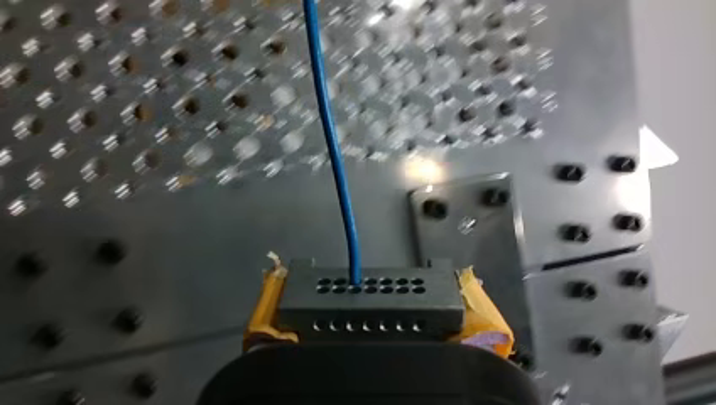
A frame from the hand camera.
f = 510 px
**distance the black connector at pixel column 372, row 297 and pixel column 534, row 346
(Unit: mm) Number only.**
169

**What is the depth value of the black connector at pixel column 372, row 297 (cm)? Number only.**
11.3

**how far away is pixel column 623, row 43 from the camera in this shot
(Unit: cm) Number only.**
24.7

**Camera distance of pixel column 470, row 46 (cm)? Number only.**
23.1

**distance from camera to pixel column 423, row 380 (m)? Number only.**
0.077

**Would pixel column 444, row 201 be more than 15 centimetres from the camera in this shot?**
yes

